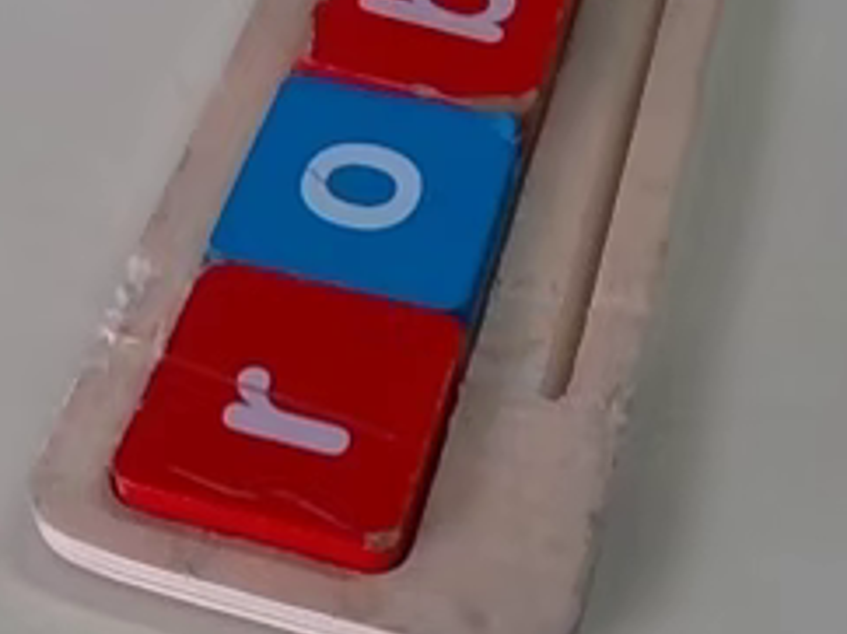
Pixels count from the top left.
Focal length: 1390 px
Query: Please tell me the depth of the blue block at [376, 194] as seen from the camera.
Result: around 16.0 centimetres
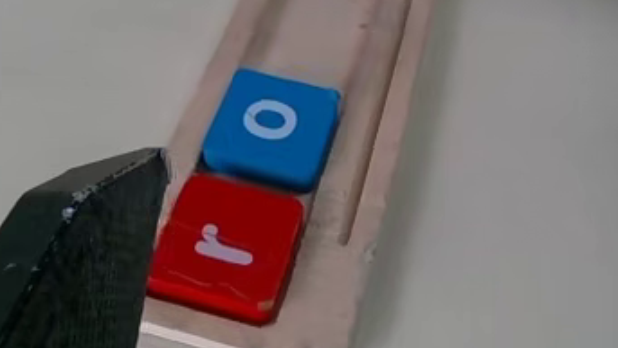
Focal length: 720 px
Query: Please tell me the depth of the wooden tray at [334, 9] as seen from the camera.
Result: around 23.1 centimetres
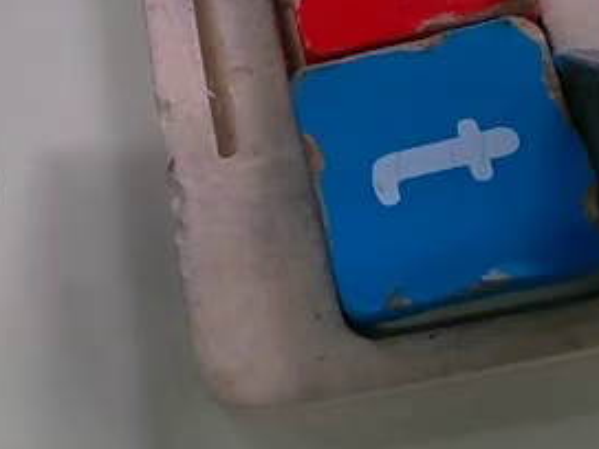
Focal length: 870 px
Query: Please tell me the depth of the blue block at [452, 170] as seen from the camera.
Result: around 9.9 centimetres
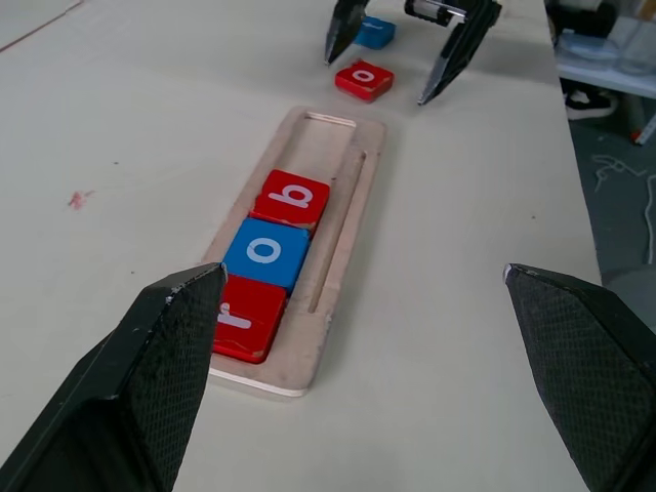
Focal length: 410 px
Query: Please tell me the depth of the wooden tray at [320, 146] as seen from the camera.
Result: around 22.7 centimetres
